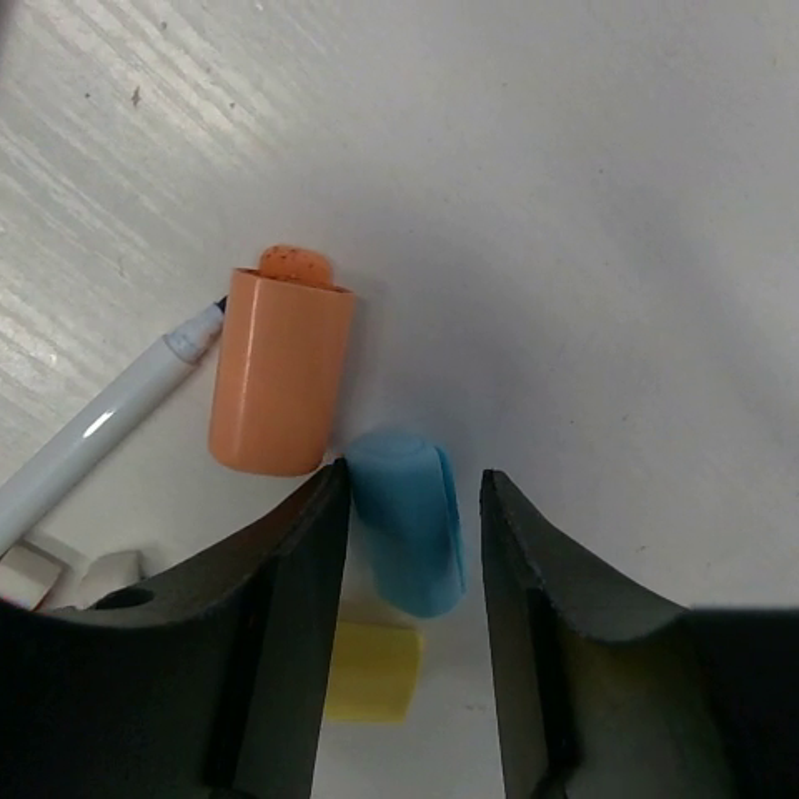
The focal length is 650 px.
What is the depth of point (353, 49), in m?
0.127
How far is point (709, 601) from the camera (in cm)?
18.8
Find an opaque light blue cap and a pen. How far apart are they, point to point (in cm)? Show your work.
Opaque light blue cap: pixel (400, 473), depth ≈ 13.5 cm
Pen: pixel (170, 358), depth ≈ 13.3 cm
Offset across the image ≈ 5.3 cm
Depth offset = 13.5 - 13.3 = 0.2 cm
Straight-line distance = √(offset across the image² + depth offset²) = √(5.3² + 0.2²) = 5.3 cm
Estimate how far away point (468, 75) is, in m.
0.133
